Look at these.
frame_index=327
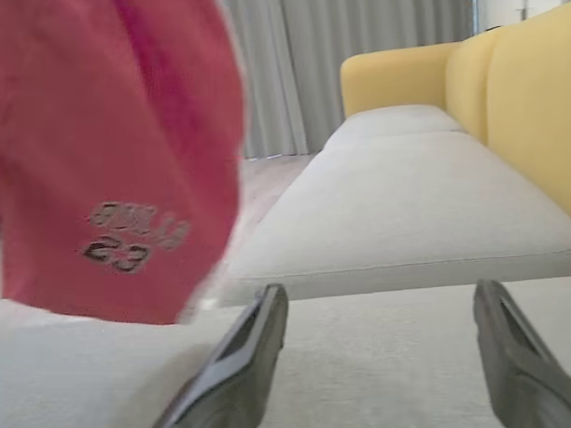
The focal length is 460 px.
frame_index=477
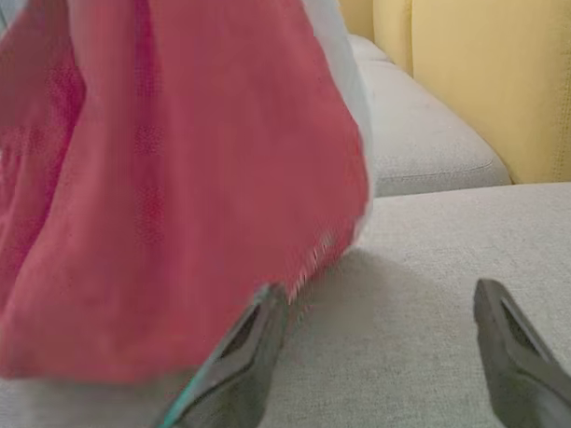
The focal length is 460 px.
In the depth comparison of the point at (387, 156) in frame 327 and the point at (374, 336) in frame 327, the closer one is the point at (374, 336) in frame 327.
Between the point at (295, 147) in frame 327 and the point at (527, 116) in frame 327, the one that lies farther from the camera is the point at (295, 147) in frame 327.
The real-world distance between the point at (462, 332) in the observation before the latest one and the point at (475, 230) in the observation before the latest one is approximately 0.323 m.
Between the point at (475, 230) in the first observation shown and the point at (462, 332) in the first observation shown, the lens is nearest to the point at (462, 332) in the first observation shown.
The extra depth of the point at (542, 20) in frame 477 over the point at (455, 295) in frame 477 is 0.280 m.
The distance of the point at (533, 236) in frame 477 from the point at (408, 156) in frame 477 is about 0.333 m.
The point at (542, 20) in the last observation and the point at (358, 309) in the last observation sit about 0.503 m from each other.
